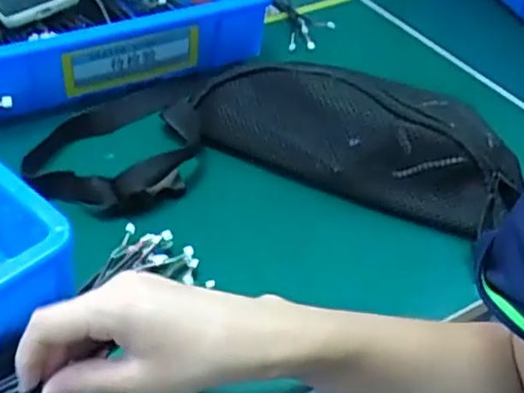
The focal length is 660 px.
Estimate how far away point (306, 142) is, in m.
0.493
